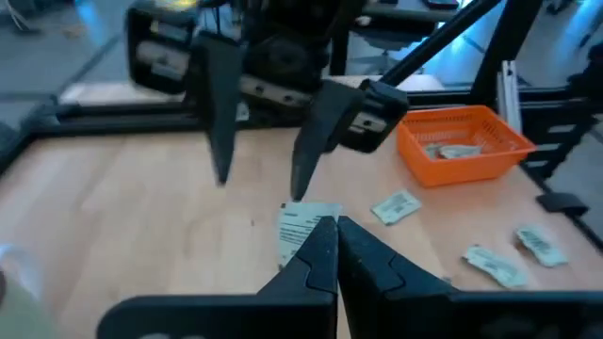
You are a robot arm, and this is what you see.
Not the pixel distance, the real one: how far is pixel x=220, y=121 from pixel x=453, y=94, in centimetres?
~52.1 cm
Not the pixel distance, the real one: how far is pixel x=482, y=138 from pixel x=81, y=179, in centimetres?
~57.6 cm
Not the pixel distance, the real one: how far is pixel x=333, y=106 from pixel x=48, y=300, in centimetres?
~32.3 cm
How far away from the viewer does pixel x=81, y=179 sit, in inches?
~16.0 in
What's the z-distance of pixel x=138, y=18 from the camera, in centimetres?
~16.1 cm
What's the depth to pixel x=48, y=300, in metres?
~0.287 m
